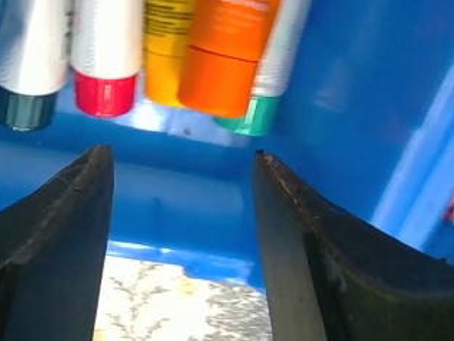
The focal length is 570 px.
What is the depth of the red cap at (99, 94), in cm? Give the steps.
Physical span ≈ 2.3 cm
Edge pixels: (77, 93), (133, 97)
Span in pixels = √((133 - 77)² + (97 - 93)²) = 56 px
Distance = focal length · physical span / span in pixels = 570 · 2.3 / 56 = 23.4 cm
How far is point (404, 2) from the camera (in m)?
0.177
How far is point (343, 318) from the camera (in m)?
0.064
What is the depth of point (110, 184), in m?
0.142
